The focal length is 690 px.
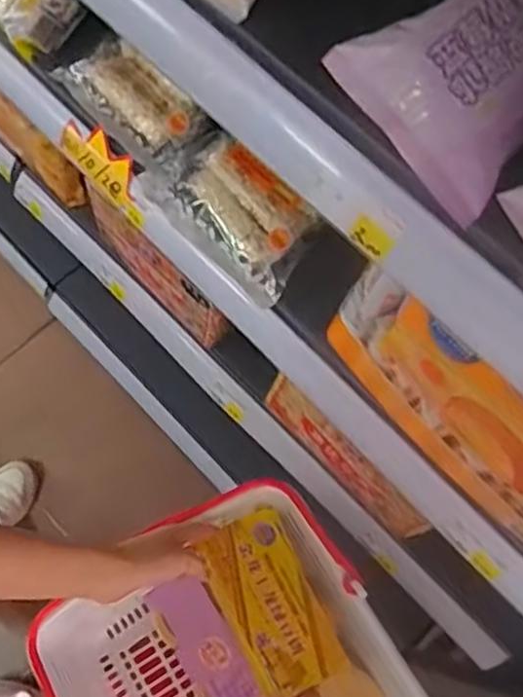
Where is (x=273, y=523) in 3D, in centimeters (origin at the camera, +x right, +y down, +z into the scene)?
(0.9, 18.1, 71.0)

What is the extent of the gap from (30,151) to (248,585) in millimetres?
596

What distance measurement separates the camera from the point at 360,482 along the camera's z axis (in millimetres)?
768

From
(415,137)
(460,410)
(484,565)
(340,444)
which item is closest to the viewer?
(415,137)

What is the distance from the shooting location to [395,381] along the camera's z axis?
0.577 metres

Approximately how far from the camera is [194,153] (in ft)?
2.062

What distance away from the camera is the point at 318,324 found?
0.615 m

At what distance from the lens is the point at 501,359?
46.3 cm

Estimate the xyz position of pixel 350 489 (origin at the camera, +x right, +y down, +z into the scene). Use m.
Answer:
(0.096, 0.160, 0.789)

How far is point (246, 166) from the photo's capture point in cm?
61.7

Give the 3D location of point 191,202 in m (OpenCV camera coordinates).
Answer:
(-0.065, -0.129, 0.616)

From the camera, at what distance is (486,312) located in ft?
1.509

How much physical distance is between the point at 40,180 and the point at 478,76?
0.676 metres

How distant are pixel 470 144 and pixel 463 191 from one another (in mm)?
23

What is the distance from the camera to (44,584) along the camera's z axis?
1.557ft

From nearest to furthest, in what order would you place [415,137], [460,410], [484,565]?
[415,137]
[460,410]
[484,565]

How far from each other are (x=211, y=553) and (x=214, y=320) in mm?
286

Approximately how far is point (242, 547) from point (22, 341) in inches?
32.09

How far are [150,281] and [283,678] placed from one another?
18.63 inches

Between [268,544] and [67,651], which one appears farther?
[67,651]

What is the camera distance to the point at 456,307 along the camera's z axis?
467 millimetres

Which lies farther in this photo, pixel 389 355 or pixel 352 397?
pixel 352 397
